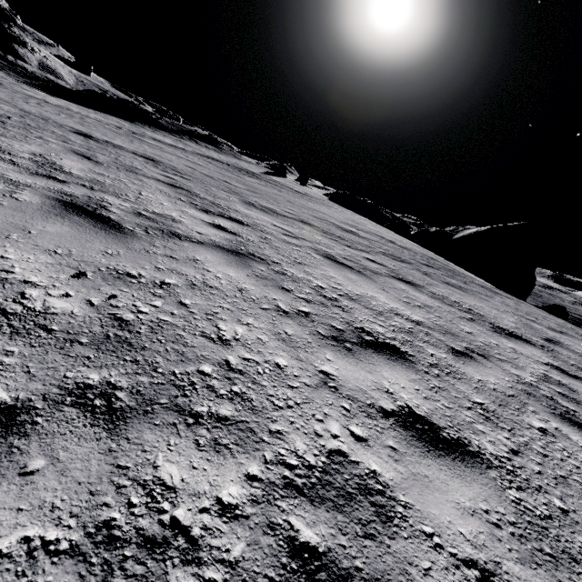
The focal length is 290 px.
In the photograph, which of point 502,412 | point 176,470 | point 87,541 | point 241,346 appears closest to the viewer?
point 87,541

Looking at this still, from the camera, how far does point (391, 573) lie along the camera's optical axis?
108 centimetres

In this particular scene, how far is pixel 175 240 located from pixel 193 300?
1.46 meters

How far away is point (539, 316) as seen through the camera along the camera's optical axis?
9391mm

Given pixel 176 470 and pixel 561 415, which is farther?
pixel 561 415

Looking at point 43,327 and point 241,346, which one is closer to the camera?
point 43,327

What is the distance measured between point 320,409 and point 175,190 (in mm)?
6151

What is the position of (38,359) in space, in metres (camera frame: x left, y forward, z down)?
(1.18, 1.36, 0.32)

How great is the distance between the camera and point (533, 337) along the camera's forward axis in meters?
5.80

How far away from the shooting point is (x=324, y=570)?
101cm

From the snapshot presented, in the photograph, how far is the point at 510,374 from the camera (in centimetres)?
352

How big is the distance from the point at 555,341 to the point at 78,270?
838 cm

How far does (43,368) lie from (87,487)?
639mm

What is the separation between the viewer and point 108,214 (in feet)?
11.5

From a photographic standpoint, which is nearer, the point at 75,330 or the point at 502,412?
the point at 75,330

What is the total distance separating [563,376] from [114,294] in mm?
5705

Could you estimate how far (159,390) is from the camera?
145 centimetres

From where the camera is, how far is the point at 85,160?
5.83m

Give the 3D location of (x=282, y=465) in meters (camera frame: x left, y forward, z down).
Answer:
(0.04, 1.32, 0.79)

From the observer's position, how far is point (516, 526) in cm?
149

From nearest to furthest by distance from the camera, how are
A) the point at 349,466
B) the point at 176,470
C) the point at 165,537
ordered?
1. the point at 165,537
2. the point at 176,470
3. the point at 349,466

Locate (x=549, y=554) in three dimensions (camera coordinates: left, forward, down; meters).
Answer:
(-1.25, 1.41, 1.27)

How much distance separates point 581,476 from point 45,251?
14.1 feet
